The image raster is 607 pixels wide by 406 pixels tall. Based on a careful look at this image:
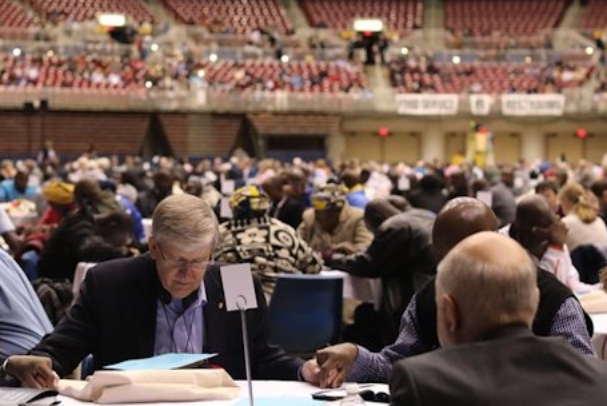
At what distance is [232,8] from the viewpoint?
143 feet

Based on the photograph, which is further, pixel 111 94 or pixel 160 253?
pixel 111 94

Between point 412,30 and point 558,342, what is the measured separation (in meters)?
40.9

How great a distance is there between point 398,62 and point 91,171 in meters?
21.7

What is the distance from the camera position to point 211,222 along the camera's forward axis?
183 inches

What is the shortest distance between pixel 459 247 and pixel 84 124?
33260 mm

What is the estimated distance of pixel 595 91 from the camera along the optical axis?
3854 cm

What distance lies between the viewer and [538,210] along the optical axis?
638cm

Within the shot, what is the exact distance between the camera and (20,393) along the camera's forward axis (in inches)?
167

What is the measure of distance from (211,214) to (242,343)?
554 mm

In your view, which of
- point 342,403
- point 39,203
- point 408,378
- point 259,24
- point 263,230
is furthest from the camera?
point 259,24

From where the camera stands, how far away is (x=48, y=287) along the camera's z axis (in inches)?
328

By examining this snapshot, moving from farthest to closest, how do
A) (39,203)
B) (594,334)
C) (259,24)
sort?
(259,24) → (39,203) → (594,334)

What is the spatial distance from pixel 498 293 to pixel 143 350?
218 centimetres

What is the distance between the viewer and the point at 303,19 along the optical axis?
4418 centimetres

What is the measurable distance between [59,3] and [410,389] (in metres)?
39.8

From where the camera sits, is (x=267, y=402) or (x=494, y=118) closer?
(x=267, y=402)

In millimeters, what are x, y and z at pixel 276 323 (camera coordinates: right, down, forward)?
(-164, 738, 8194)

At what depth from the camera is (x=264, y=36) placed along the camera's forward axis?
1590 inches

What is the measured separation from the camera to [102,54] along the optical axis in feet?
121

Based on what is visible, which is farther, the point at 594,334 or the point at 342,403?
the point at 594,334

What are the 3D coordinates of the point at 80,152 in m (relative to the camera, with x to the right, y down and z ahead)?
(-5.91, -1.33, 35.24)

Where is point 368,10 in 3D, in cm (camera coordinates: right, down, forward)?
(216, -641, 4471)
